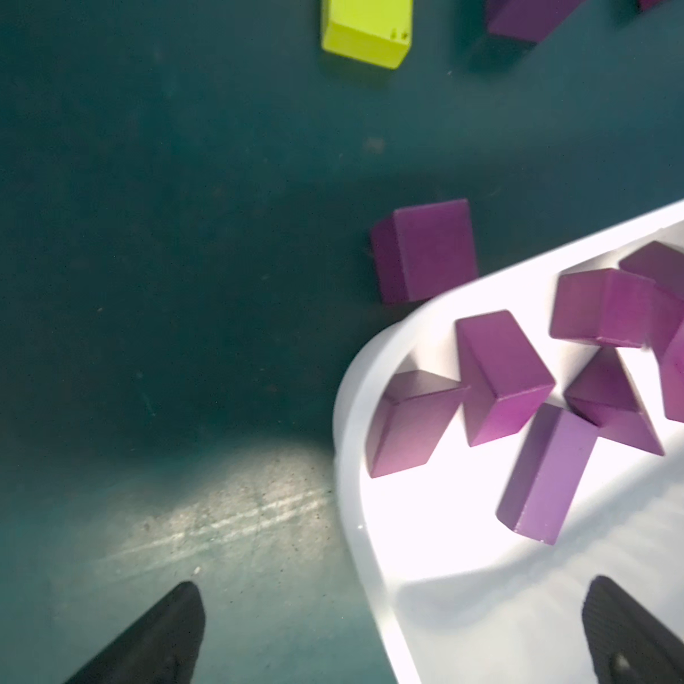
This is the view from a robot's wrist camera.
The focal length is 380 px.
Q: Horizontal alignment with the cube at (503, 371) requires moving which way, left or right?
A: right
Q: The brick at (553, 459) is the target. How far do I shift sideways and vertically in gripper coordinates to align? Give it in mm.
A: 76 mm to the right; 29 mm down
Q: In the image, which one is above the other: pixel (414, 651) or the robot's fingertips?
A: the robot's fingertips
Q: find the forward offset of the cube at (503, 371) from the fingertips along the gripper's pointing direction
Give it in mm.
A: 75 mm
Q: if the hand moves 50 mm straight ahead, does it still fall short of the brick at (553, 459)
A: yes
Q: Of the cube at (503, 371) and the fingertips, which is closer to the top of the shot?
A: the cube at (503, 371)
